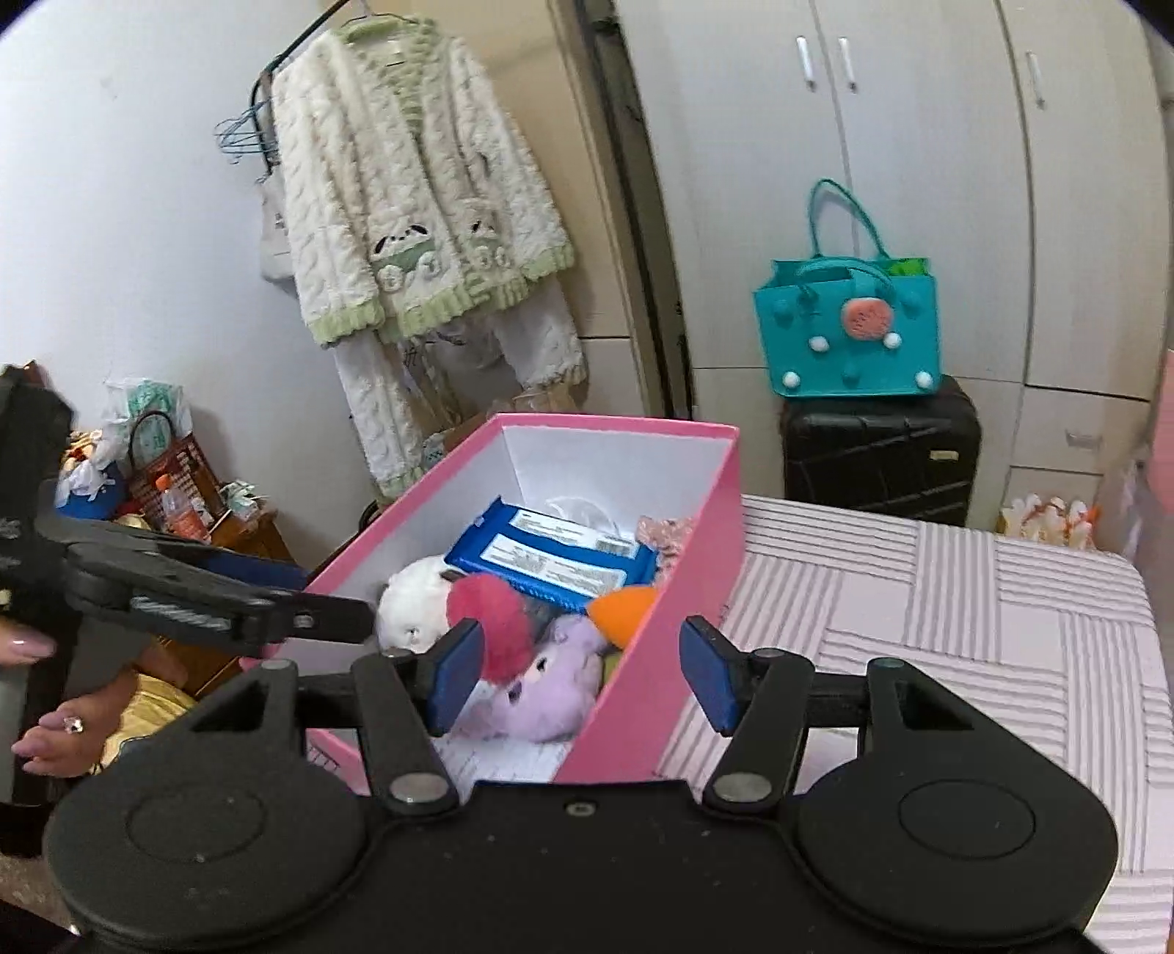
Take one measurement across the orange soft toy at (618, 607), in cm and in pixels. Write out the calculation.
Physical size ≈ 3.1 cm
Edge pixels: (603, 634), (631, 585)
Size in the image = √((631 - 603)² + (634 - 585)²) = 56 px
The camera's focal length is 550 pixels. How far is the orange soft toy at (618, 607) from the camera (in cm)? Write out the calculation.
Distance = focal length · physical size / size in the image = 550 · 3.1 / 56 = 30.4 cm
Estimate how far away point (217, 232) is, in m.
1.060
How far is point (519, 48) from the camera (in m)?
0.884
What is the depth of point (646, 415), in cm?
137.7
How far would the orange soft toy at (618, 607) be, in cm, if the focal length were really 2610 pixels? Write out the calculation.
Distance = focal length · physical size / size in the image = 2610 · 3.1 / 56 = 144.5 cm
